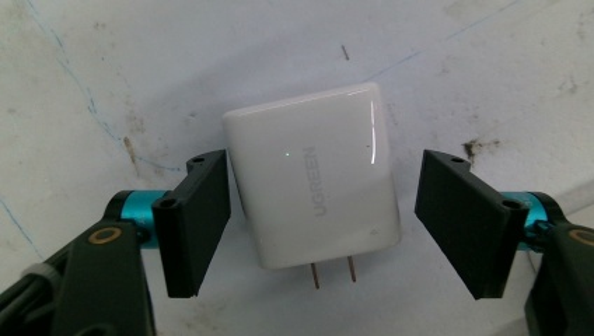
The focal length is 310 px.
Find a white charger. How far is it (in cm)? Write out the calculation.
Position in the image: (308, 140)
Opposite edges: (299, 96), (331, 258)
Apparent size = √((331 − 299)² + (258 − 96)²) = 165 px
Actual size ≈ 4.8 cm
Depth = focal length × actual size / apparent size = 310 × 4.8 / 165 = 9.0 cm
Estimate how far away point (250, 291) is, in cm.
12.1
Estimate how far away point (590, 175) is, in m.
0.111
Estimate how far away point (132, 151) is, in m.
0.112
